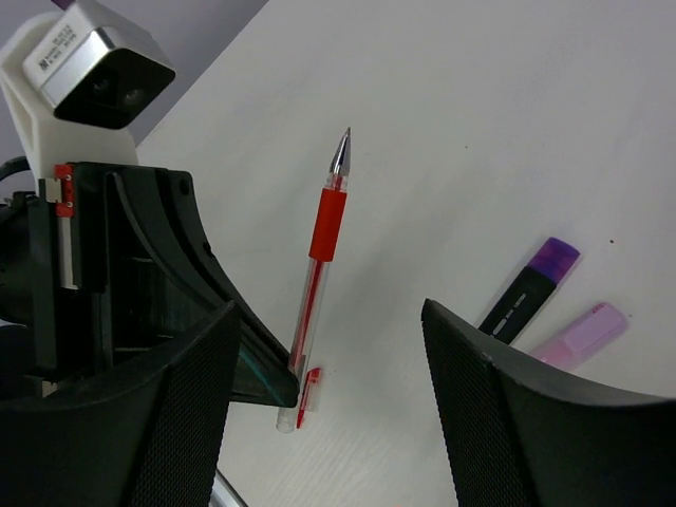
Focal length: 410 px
Find the distance between point (634, 288) and the camera. Reply in plain English. Answer: Close to 12 inches.
From this vantage point, how far off is point (348, 361)? Reply in plain English. Answer: That's 14 inches.
Tell me if point (315, 70) is nearer to the camera than 40 inches. Write 1 for yes and 0 for no. Answer: 1
Based on this photo, what's the distance between point (348, 361) and point (634, 288)? Reply in plain English. Answer: The distance is about 9 inches.
i need the depth for point (467, 139)
Reply in plain English. Answer: About 16 inches from the camera.
Please give distance of point (453, 317) from point (315, 70). Reply in plain English. Answer: ~18 inches
